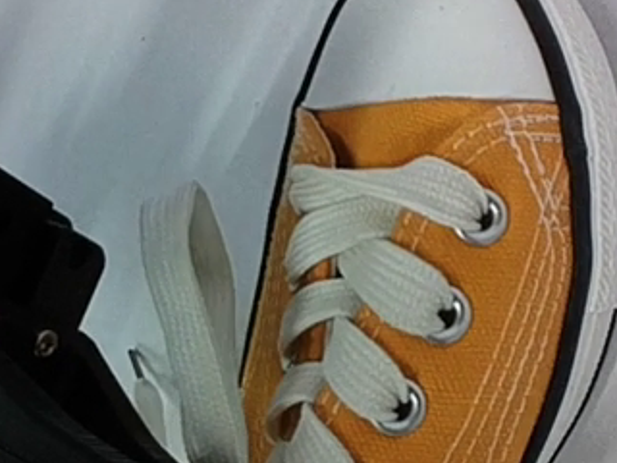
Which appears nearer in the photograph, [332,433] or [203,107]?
[332,433]

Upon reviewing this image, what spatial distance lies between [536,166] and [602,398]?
5.5 cm

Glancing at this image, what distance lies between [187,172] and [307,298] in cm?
12.4

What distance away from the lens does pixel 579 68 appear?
0.114 m

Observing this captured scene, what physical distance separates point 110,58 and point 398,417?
244 millimetres

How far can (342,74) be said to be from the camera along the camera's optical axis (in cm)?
14.0

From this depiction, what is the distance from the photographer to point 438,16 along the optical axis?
0.123 meters

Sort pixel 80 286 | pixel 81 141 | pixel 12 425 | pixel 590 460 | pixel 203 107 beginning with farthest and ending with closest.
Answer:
pixel 81 141
pixel 203 107
pixel 80 286
pixel 590 460
pixel 12 425

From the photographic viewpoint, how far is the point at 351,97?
0.136 metres

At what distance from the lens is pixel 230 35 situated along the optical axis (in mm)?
238

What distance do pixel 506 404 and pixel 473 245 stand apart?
27mm

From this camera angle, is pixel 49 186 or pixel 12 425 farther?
pixel 49 186

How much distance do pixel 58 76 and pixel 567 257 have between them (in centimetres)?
29.6

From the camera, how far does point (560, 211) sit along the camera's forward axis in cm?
11.0

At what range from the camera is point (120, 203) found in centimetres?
26.4

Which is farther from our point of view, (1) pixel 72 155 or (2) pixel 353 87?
(1) pixel 72 155

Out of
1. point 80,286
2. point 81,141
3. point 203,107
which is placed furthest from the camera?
point 81,141

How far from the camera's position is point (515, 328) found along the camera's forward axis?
4.23 inches

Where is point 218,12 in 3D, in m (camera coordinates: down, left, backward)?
(-0.085, 0.033, -0.245)

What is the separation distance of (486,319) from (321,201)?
4.2cm

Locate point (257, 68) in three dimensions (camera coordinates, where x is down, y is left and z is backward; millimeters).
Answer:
(-56, 17, -224)

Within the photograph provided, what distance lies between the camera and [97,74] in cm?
30.0

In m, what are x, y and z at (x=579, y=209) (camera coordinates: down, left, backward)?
(-0.005, -0.048, -0.111)
